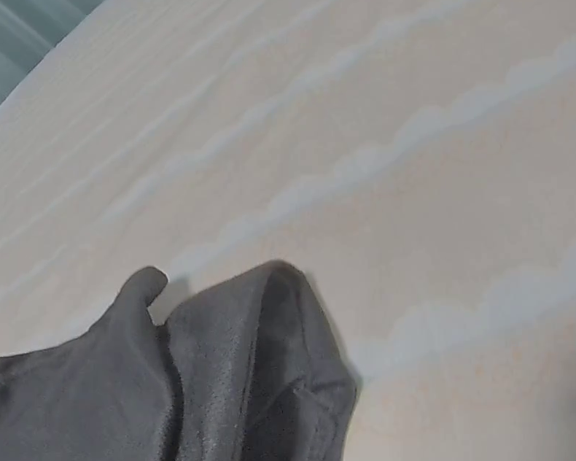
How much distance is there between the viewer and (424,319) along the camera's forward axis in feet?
0.398

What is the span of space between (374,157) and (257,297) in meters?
0.085

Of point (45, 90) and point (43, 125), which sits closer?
point (43, 125)

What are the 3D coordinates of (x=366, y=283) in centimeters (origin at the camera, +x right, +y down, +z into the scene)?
(2.7, 1.7, 13.7)

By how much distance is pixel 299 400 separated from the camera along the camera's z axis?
0.345 ft

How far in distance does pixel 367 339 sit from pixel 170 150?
182 mm

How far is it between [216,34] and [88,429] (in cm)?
33.3

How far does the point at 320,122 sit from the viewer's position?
19.7 cm

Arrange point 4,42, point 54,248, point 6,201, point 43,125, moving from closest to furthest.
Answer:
1. point 54,248
2. point 6,201
3. point 43,125
4. point 4,42

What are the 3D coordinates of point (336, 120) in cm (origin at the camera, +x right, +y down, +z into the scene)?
(2.5, -5.2, 19.3)

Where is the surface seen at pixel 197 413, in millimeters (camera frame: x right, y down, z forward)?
(-23, 52, 98)

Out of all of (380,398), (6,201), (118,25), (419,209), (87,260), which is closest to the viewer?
(380,398)

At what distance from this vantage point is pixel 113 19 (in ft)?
2.232

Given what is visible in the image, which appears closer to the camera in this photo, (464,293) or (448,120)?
(464,293)

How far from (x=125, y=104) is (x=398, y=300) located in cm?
32.3

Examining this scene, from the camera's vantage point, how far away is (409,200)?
15.0 centimetres

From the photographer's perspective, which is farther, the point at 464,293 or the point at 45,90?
the point at 45,90

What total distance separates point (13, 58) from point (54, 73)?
2.934 ft

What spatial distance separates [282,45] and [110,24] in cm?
58.8

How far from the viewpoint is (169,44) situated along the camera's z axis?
0.384 metres

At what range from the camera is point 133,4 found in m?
0.661

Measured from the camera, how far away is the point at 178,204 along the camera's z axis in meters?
0.208

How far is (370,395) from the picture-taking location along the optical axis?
0.367 ft
